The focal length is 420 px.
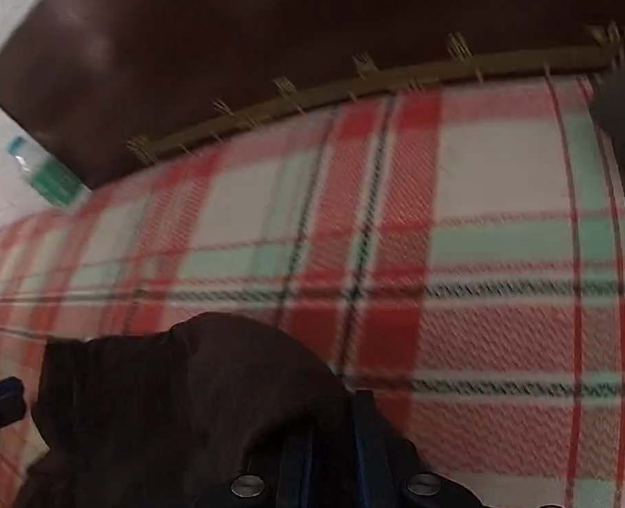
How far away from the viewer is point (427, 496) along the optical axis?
6.7cm

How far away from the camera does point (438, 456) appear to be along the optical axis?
0.198m

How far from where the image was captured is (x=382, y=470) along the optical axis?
0.257 ft

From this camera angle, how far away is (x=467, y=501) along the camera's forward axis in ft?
0.212

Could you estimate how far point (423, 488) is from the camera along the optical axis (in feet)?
0.228
